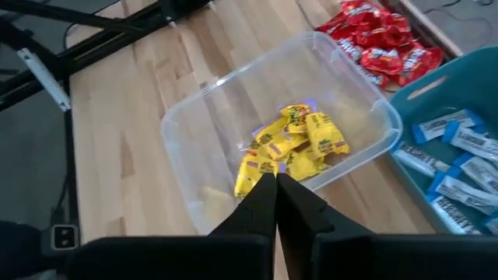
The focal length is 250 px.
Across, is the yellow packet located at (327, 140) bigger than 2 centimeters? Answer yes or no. Yes.
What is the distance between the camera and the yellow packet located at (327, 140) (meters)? 0.39 meters.
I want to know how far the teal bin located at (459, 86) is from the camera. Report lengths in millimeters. 352 millimeters.
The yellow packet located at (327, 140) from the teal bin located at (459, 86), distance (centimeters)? 19 centimeters.
